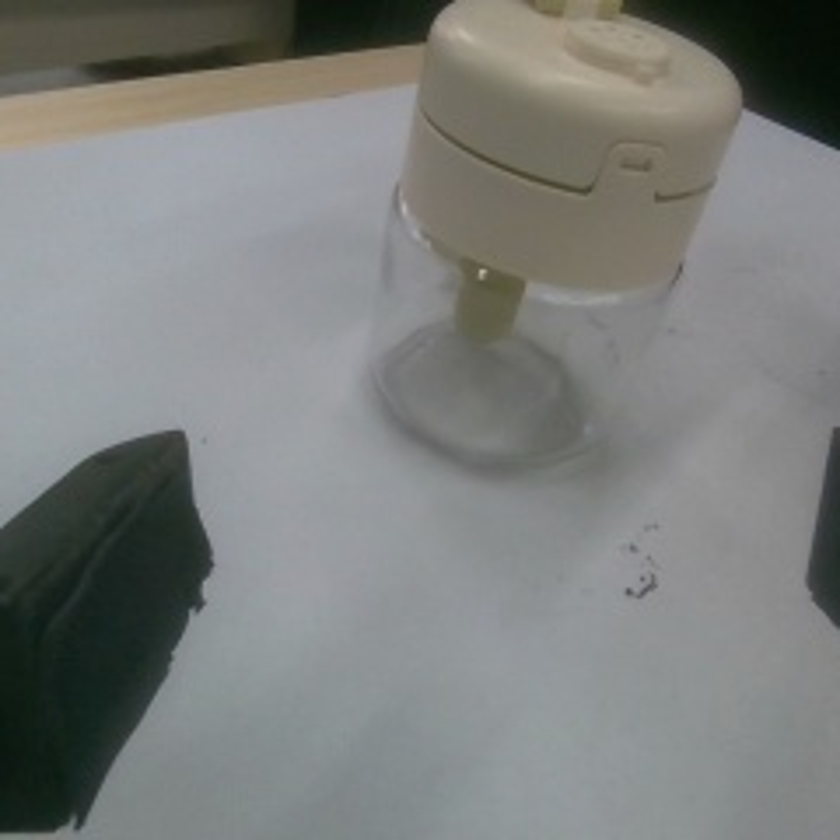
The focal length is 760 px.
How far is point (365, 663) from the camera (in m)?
0.180
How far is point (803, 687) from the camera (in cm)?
19.8
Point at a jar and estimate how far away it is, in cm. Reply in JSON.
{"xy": [575, 106], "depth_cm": 15.9}
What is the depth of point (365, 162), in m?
0.370
